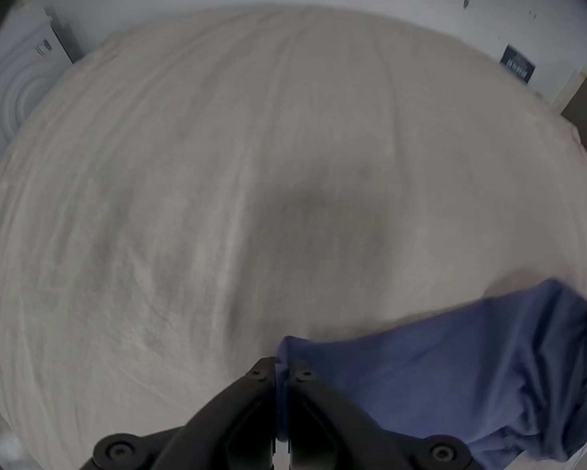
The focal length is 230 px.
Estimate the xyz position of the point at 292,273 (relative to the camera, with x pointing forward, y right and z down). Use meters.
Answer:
(0.138, -0.001, 0.024)

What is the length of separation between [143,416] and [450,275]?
24.3 centimetres

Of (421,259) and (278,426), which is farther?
(421,259)

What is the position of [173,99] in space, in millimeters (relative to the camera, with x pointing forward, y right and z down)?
(205, -131, -157)

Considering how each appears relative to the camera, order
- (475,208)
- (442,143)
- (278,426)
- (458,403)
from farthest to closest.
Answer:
(442,143) > (475,208) > (458,403) > (278,426)

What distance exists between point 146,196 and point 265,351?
149 mm

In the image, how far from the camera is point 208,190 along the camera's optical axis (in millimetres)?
158

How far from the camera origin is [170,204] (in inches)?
6.09

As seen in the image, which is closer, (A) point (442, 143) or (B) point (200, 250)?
(B) point (200, 250)

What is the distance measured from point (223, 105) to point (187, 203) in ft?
0.364

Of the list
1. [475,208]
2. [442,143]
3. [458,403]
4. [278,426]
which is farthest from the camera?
[442,143]

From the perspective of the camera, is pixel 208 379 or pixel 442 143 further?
pixel 442 143

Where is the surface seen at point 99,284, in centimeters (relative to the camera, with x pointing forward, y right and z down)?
(13.2, -15.2, 3.4)

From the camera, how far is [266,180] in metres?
0.160

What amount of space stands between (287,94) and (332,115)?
5.1cm

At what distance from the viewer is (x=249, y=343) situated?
122 millimetres

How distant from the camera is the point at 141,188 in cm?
16.1

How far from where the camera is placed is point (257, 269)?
13.8cm

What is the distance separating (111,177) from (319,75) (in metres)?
0.240

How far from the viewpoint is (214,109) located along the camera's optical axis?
7.57 inches

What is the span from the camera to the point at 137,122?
195 millimetres

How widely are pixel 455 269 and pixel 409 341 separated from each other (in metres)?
0.066

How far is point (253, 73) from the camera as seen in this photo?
0.217 m
